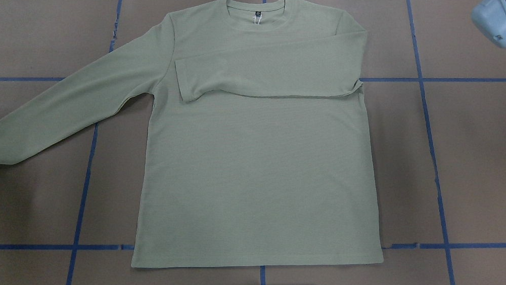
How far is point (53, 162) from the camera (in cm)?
81.8
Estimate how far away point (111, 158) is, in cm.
82.3
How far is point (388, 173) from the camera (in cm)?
81.8
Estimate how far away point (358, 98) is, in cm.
87.7
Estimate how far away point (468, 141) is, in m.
0.85
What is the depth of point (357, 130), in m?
0.85
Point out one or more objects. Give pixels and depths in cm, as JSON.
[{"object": "green long-sleeve shirt", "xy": [255, 143], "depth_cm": 83.5}]
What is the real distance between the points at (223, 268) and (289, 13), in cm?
66.0
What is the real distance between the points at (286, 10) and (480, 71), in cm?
53.1
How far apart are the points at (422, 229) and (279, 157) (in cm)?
35.1
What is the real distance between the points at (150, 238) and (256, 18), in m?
0.61
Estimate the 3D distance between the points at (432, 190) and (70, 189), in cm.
81.7
